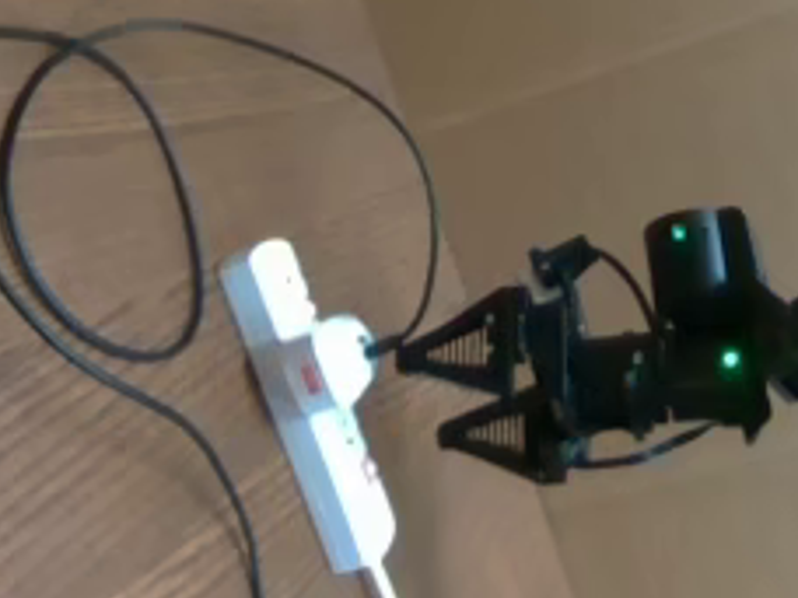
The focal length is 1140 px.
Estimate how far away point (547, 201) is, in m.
1.06
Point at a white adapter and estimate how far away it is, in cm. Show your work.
Location: (313, 365)
Edge pixels: (267, 241), (387, 547)
Apparent size = √((387 - 267)² + (547 - 241)²) = 329 px
Physical size ≈ 20.6 cm
Distance from the camera = focal length × physical size / apparent size = 1140 × 20.6 / 329 = 71.4 cm
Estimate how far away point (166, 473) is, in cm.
57.1
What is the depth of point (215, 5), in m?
0.78
